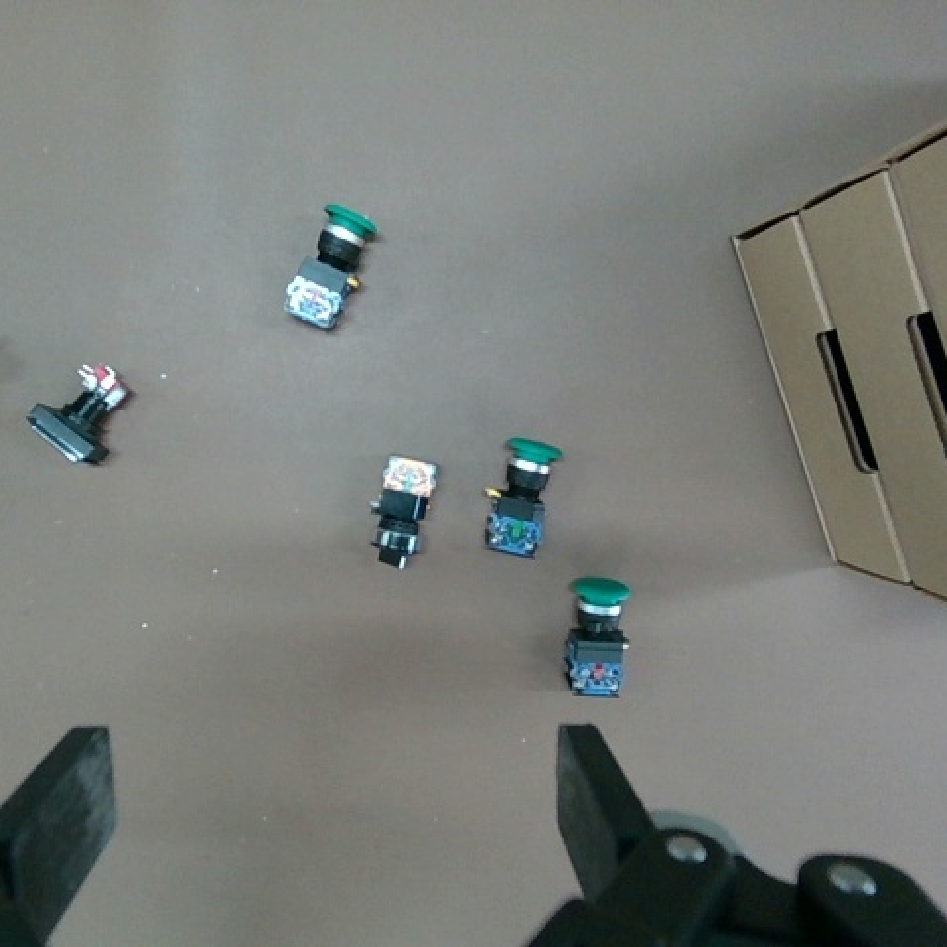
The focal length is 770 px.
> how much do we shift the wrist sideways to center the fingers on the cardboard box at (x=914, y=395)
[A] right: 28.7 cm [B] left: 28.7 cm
A
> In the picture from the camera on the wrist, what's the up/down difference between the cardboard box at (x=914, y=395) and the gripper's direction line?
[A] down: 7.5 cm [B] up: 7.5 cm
B
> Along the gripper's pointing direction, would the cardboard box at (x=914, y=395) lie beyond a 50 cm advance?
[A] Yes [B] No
B
